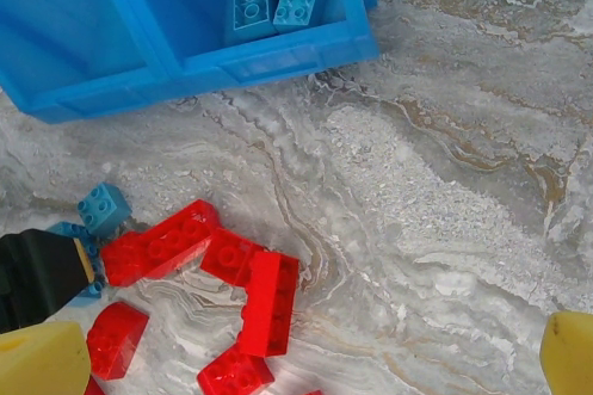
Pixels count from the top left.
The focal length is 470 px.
### Does the gripper's current heading pass within 0.011 meters of the light blue brick @ (301, 7)? Answer yes or no.
no

### Are the robot's fingers to the left of the red lego @ (115, 334)? Answer yes or no.
no

### The small blue brick @ (105, 209) remains still. In the picture, must the light blue brick @ (301, 7) travel down or up to get to it?
down

### With respect to the small blue brick @ (105, 209), is the light blue brick @ (301, 7) on the right or the left as seen in the photo?
right

### To get the light blue brick @ (301, 7) to the red lego @ (115, 334), which way does it have to go in the frame: down or up?
down

